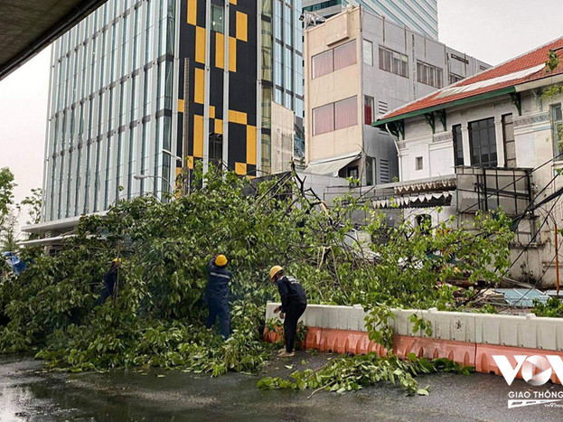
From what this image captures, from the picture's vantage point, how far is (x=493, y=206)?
2114 centimetres

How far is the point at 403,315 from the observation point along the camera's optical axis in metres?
8.59

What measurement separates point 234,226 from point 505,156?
48.7 feet

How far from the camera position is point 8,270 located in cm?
1349

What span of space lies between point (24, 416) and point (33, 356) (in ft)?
15.5

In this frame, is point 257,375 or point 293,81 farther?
point 293,81

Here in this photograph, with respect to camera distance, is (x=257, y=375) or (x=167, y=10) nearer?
(x=257, y=375)

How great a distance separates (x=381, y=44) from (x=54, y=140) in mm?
32707

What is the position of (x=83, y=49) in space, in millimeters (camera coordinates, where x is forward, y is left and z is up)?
(46723, 16680, 13641)

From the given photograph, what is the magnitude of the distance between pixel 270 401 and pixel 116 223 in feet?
24.8

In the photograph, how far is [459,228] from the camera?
1147 cm

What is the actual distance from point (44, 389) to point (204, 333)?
333 cm

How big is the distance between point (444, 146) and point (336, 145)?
6601 millimetres

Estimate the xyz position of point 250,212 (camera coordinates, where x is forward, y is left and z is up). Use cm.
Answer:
(1283, 72, -4)

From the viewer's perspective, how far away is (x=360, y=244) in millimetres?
12077

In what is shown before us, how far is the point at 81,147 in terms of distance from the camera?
44.6 m

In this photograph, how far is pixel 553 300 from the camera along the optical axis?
958cm

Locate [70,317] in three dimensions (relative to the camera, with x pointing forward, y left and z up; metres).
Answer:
(11.55, 4.40, -2.22)

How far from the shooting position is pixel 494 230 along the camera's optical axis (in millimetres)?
10770

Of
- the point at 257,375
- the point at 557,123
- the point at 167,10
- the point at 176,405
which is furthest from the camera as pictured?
the point at 167,10

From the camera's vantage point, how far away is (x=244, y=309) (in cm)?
1118

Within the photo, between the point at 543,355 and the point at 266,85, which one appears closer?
the point at 543,355

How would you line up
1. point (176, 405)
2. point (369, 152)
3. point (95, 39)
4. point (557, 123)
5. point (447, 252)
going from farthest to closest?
point (95, 39)
point (369, 152)
point (557, 123)
point (447, 252)
point (176, 405)
